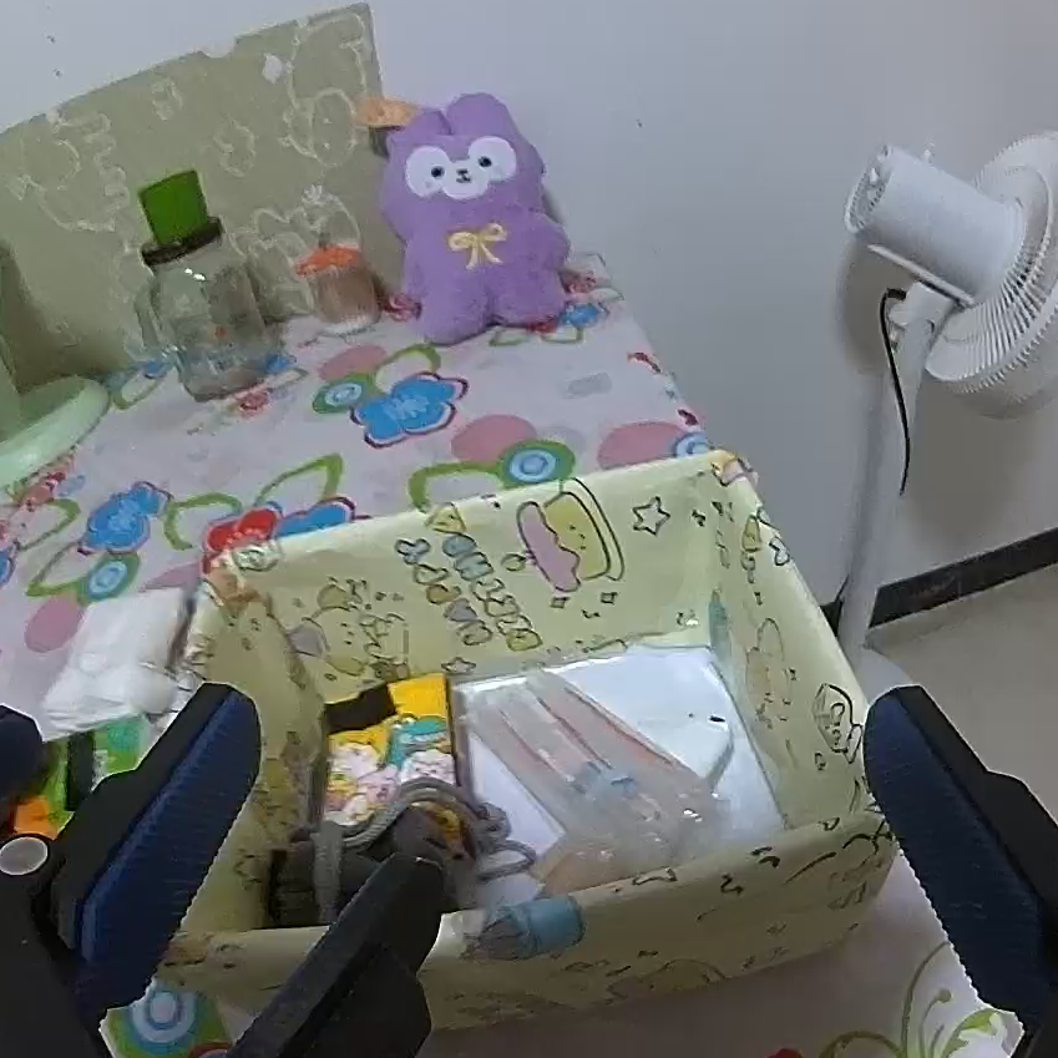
Prompt: Which direction, right or left, would a camera pan that heads toward the white folded cloth at (x=116, y=659)?
Response: Left.

Prompt: Which side of the image, left or right, is farther from the white folded cloth at (x=116, y=659)?
Response: Right.

